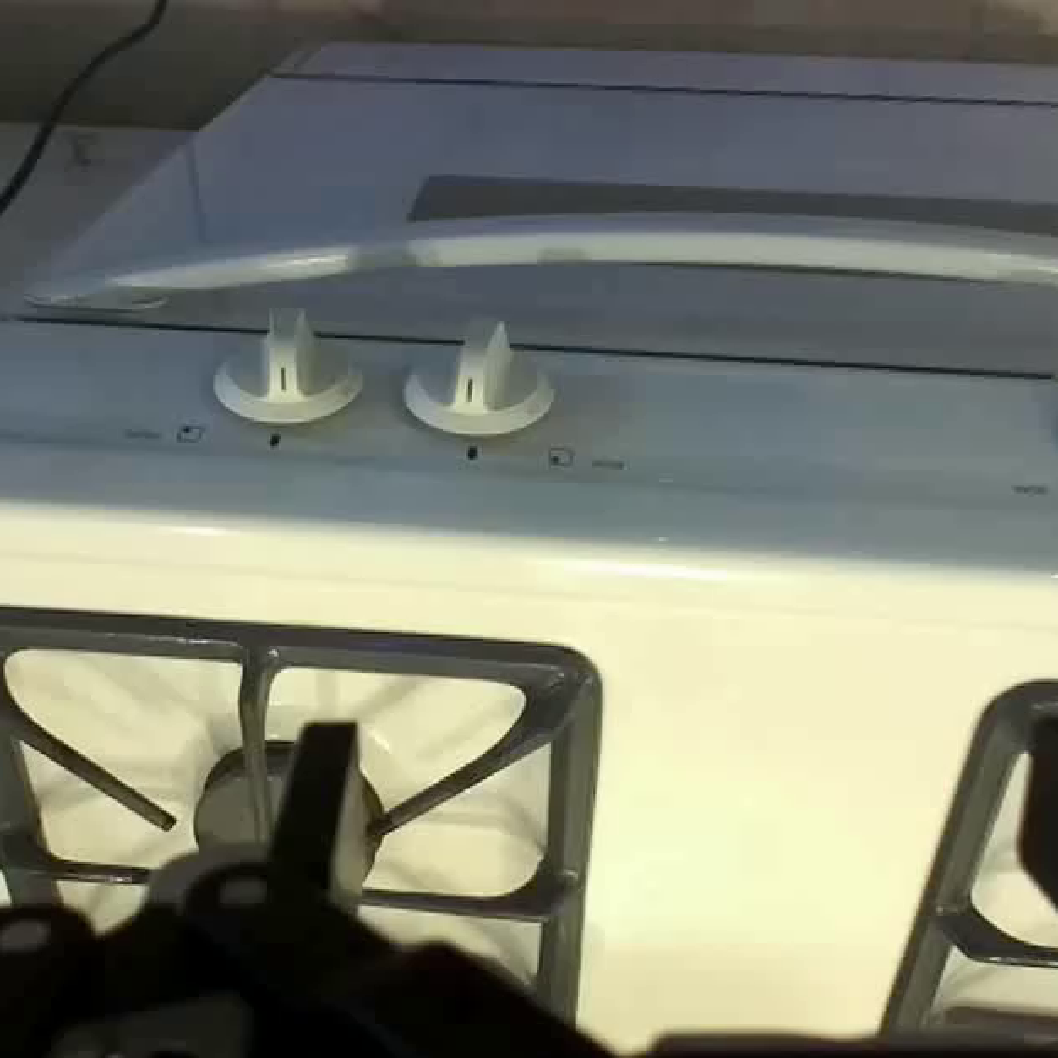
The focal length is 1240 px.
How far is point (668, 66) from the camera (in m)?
1.059
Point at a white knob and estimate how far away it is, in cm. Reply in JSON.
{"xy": [490, 399], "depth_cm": 46.7}
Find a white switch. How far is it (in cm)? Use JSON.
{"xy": [288, 382], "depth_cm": 47.0}
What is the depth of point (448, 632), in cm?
46.8
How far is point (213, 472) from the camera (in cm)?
46.0
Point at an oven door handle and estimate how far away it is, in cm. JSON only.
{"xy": [663, 239], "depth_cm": 52.9}
